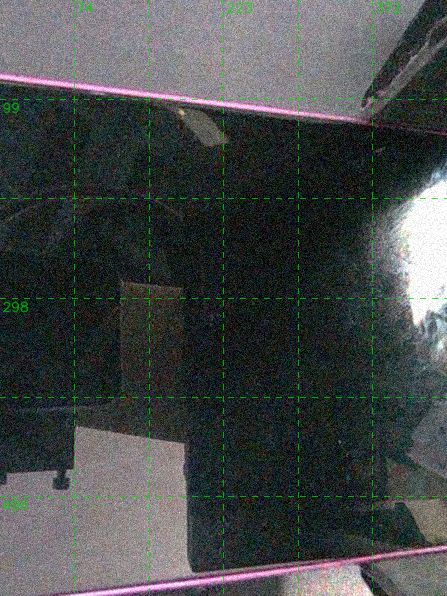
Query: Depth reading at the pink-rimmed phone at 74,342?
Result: Roughly 2.9 inches.
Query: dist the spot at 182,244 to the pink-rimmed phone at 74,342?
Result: Roughly 0.8 inches.
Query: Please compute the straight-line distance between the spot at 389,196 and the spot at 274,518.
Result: Roughly 2.1 inches.
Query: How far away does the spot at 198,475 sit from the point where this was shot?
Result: Roughly 2.9 inches.
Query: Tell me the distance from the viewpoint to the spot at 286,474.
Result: Roughly 3.0 inches.
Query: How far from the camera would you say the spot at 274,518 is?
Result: Roughly 3.0 inches.
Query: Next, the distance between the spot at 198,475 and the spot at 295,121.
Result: Roughly 2.2 inches.
